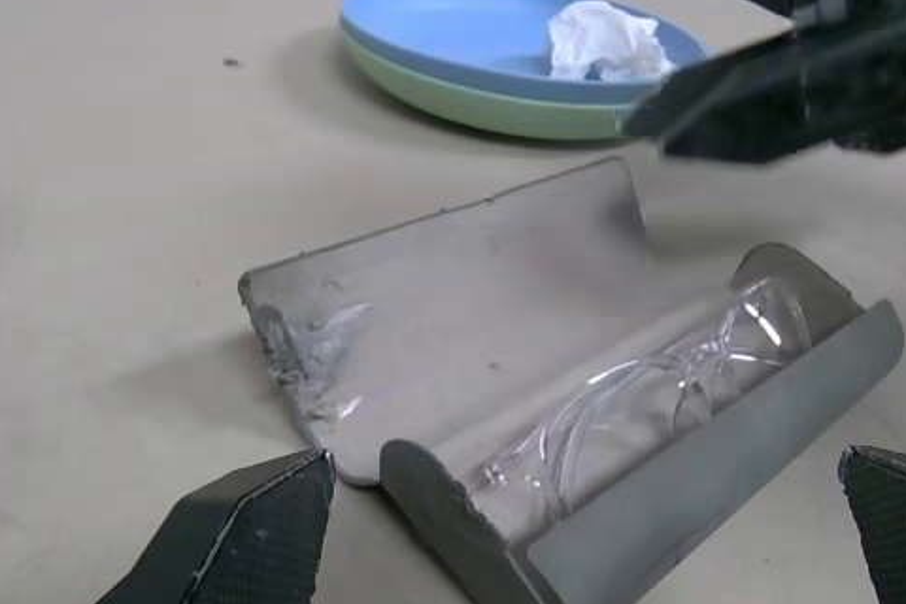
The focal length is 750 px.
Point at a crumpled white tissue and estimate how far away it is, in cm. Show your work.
Location: (604, 40)
Opposite edges: (547, 40), (660, 43)
Size in pixels = √((660 - 547)² + (43 - 40)²) = 113 px
Actual size ≈ 5.8 cm
Distance from the camera = focal length × actual size / size in pixels = 750 × 5.8 / 113 = 38.5 cm
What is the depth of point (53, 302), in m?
0.211
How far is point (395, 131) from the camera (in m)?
0.332
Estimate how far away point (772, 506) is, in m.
0.197
